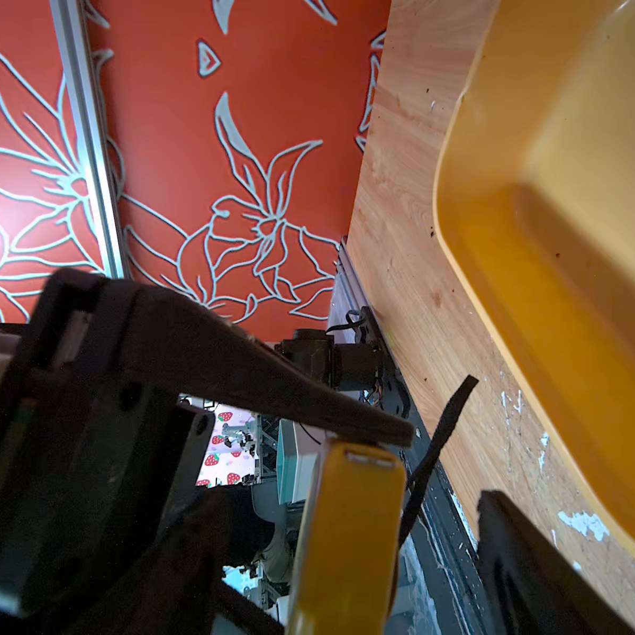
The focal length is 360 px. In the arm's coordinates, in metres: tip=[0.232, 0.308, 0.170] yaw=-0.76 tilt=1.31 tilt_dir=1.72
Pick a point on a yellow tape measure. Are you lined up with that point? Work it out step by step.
Yellow tape measure: pixel (345, 540)
Going straight down, the gripper lands at: (361, 512)
Gap right in the image: about 0.008 m (measured parallel to the ground, though from here the point appears left of the landing spot)
Gap up in the image: about -0.002 m
Image right, in the arm's axes = (cos(yaw), sin(yaw)) = (cos(-0.76), sin(-0.76)) = (0.725, -0.689)
Image up, in the arm's axes = (-sin(yaw), cos(yaw)) = (0.689, 0.725)
Move = gap right * image right + gap up * image up = 0.008 * (0.725, -0.689) + (-0.002) * (0.689, 0.725) = (0.004, -0.007) m
Goal = tip + move = (0.232, 0.308) + (0.004, -0.007) = (0.236, 0.301) m
Distance to move = sqrt(0.004^2 + (-0.007)^2) = 0.008 m
Lined up (within 0.02 m)? 0.008 < 0.02, so yes
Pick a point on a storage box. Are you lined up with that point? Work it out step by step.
Storage box: pixel (520, 308)
Going straight down, the gripper lands at: (361, 512)
Gap right in the image: about -0.062 m (measured parallel to the ground, though from here the point appears right of the landing spot)
Gap up in the image: about 0.069 m
Image right, in the arm's axes = (cos(yaw), sin(yaw)) = (cos(-0.76), sin(-0.76)) = (0.725, -0.689)
Image up, in the arm's axes = (-sin(yaw), cos(yaw)) = (0.689, 0.725)
Move = gap right * image right + gap up * image up = -0.062 * (0.725, -0.689) + 0.069 * (0.689, 0.725) = (0.003, 0.093) m
Goal = tip + move = (0.232, 0.308) + (0.003, 0.093) = (0.235, 0.401) m
Distance to move = sqrt(0.003^2 + 0.093^2) = 0.093 m
Lined up (within 0.02 m)? 0.093 >= 0.02, so no
